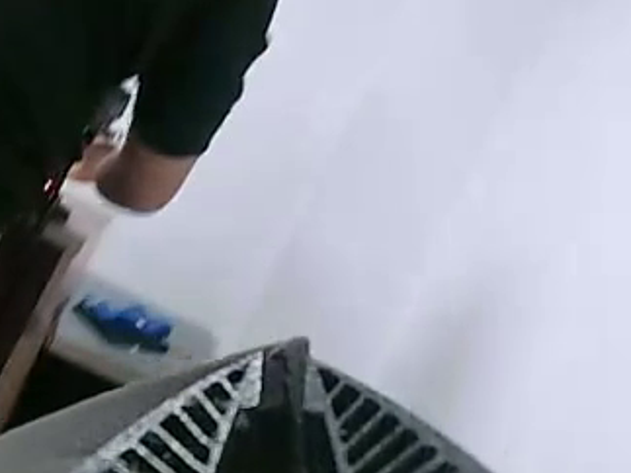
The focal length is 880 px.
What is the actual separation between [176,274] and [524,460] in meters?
0.825

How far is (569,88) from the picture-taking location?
3.594 feet

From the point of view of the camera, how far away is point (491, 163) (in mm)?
1204

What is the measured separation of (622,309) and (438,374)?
31.2 cm

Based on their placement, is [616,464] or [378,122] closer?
[616,464]

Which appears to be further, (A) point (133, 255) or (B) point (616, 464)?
(A) point (133, 255)

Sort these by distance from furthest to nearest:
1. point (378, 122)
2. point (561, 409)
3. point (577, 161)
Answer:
point (378, 122) > point (577, 161) > point (561, 409)

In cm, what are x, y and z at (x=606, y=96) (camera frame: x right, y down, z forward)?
(33.4, -16.1, 101.1)

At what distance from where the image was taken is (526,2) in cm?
128.8

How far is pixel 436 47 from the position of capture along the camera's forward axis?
1.403m

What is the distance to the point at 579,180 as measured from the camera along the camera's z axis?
984 millimetres

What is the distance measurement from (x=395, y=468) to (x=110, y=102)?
778mm

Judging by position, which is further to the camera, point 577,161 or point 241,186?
point 241,186

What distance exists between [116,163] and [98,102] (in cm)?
11.2

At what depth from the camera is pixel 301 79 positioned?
58.88 inches

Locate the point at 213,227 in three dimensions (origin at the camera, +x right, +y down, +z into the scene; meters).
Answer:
(-0.175, -0.015, 1.531)

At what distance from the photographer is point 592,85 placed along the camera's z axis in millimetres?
1050

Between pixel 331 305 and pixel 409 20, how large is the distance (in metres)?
0.490

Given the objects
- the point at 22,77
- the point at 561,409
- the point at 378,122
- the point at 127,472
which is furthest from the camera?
the point at 378,122

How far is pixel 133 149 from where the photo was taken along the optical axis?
34.92 inches

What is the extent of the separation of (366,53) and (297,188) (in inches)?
10.12

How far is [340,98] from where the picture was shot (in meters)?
1.504

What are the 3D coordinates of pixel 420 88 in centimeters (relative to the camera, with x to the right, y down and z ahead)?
(16.9, -23.7, 141.4)
